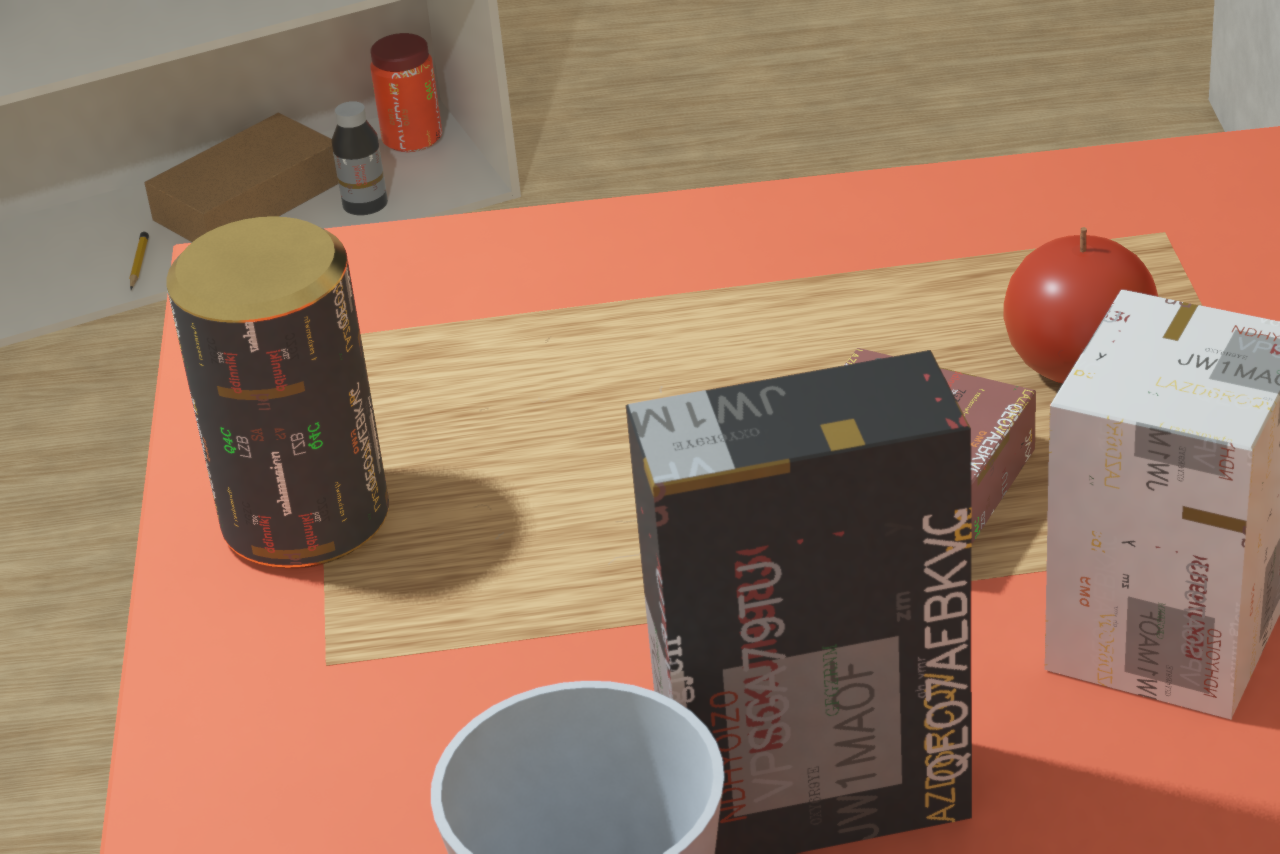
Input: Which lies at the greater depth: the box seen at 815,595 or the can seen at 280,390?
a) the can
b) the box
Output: a
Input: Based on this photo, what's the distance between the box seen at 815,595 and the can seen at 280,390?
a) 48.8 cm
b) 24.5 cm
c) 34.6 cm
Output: b
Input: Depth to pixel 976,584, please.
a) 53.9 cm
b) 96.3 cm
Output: b
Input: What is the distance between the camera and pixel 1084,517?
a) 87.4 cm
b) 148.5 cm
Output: a
